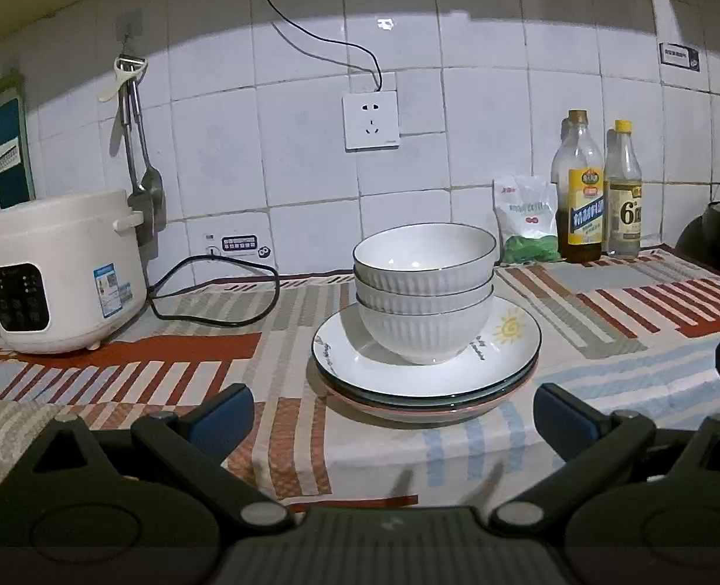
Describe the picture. An open gripper faces a kitchen counter with a striped cloth, holding stacked white bowls on plates, a white rice cooker, a bag and two bottles against a tiled wall.
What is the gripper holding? Nothing; it's open and empty.
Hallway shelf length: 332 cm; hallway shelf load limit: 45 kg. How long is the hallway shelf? 332 cm
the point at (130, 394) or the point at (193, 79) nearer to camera The point at (130, 394) is closer.
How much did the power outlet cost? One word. Unknown
